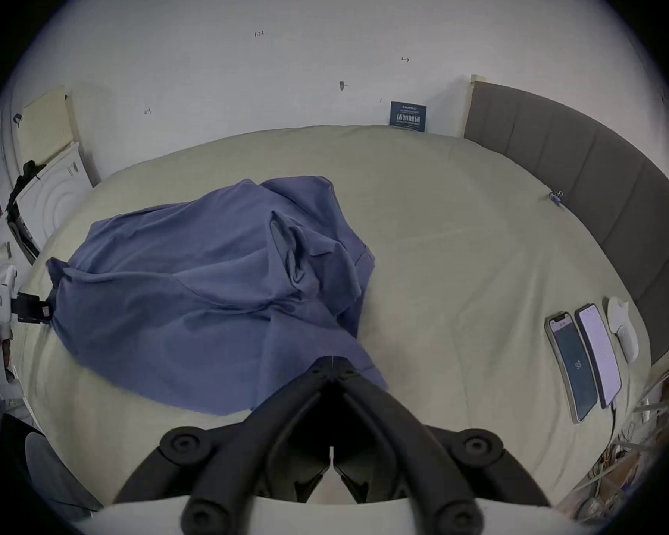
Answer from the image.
I want to know how far the spot at pixel (253, 277) is from the spot at pixel (419, 432).
A: 35.0 cm B: 16.0 cm

B

I want to know how far the spot at pixel (435, 206) is from the spot at pixel (219, 279).
A: 45.5 cm B: 31.0 cm

B

I want to know how far the spot at pixel (255, 113) is from the spot at pixel (488, 343).
A: 107.5 cm B: 57.5 cm C: 30.7 cm

A

